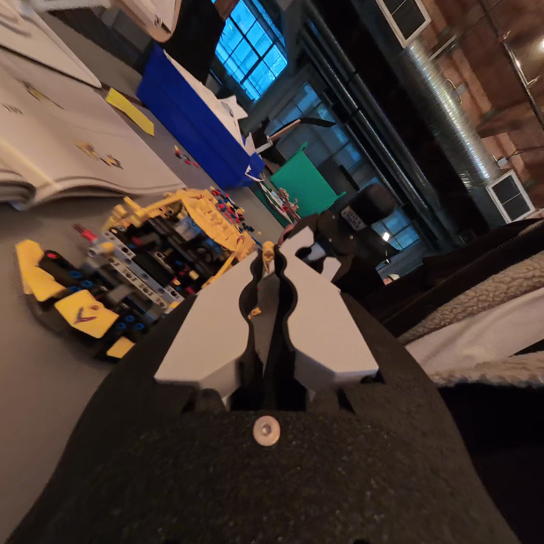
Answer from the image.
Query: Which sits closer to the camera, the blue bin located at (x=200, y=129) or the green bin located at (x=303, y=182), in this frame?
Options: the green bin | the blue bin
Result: the blue bin
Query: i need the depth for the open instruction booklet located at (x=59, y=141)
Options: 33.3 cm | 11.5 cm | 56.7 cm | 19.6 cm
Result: 19.6 cm
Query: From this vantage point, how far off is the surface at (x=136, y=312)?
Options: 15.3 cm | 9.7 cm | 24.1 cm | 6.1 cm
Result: 15.3 cm
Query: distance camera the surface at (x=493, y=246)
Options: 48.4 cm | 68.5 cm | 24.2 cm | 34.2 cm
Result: 34.2 cm
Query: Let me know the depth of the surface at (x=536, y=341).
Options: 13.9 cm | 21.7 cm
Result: 21.7 cm
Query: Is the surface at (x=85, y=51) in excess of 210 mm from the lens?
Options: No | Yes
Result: Yes
